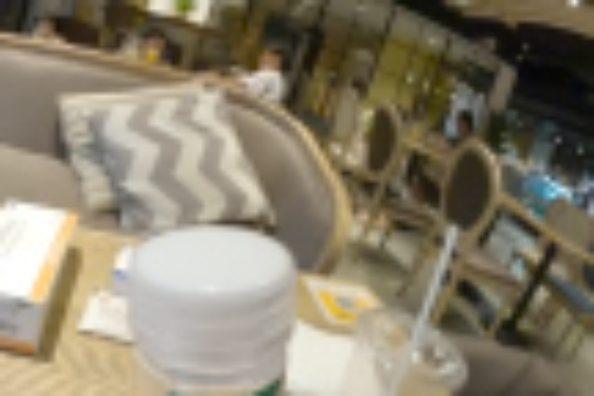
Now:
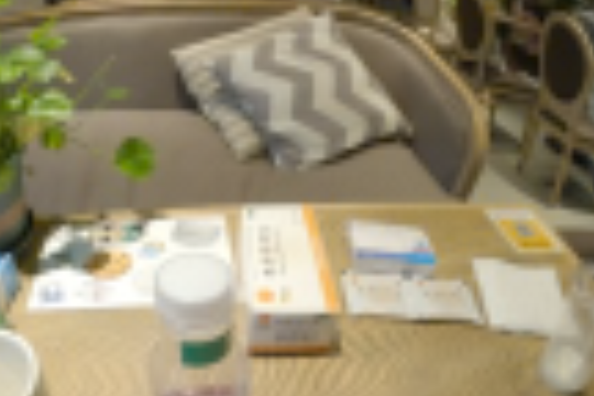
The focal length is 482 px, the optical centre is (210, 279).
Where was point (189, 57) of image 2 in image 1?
[72, 106]
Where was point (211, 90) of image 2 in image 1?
[83, 142]
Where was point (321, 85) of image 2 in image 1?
[189, 155]
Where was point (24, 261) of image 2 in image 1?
out of view
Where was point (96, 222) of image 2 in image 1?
out of view
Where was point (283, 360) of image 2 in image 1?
out of view
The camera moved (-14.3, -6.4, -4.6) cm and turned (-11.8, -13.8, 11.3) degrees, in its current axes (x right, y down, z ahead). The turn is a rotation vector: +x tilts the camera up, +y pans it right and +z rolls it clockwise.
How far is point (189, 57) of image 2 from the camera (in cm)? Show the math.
In image 1: (72, 106)
Lens distortion: too large to triangulate
Estimated depth: about 122.9 cm
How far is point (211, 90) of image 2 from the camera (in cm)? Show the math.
In image 1: (83, 142)
Lens distortion: too large to triangulate
Estimated depth: about 123.0 cm
